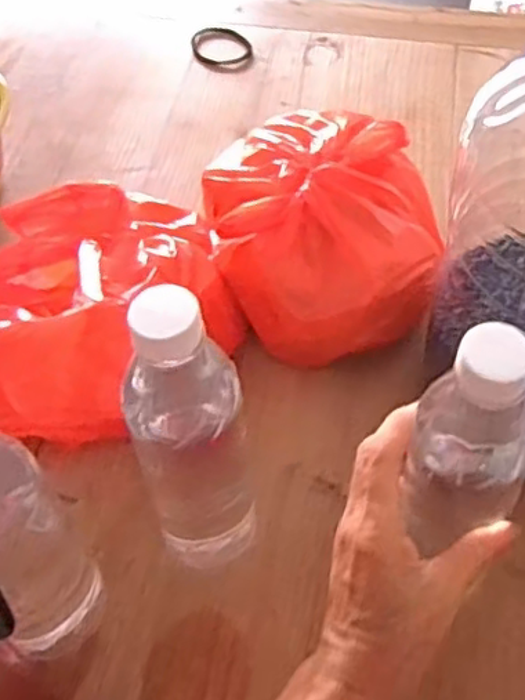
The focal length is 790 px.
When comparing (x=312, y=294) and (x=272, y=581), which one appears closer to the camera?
(x=272, y=581)

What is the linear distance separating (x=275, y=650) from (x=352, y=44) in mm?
640

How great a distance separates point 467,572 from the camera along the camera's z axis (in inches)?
15.81

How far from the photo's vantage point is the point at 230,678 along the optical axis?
48.7 cm

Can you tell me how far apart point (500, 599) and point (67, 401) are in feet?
1.017

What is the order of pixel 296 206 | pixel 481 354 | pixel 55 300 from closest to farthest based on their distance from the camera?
pixel 481 354 → pixel 296 206 → pixel 55 300

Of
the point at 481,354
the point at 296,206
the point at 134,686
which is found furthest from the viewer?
the point at 296,206

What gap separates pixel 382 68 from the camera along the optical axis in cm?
82.4

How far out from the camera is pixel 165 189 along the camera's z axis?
2.389 ft

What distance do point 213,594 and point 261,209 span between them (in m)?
0.251

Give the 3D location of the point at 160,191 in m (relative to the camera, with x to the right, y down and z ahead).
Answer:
(-0.095, -0.149, 0.729)

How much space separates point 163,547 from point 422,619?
19.8 cm

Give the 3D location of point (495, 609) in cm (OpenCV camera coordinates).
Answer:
(14.4, 15.7, 50.0)

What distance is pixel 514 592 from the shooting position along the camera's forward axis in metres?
0.507

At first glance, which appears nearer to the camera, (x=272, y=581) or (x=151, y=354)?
(x=151, y=354)

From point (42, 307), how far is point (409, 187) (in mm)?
292

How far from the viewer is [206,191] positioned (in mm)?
641

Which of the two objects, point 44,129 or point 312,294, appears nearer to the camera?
point 312,294

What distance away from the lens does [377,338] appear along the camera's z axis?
568 mm

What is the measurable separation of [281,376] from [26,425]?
184 mm

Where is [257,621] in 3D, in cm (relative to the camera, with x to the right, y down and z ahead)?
(-0.2, 16.1, 50.3)

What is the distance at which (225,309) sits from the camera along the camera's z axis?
0.591 metres

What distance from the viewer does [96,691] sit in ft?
1.616
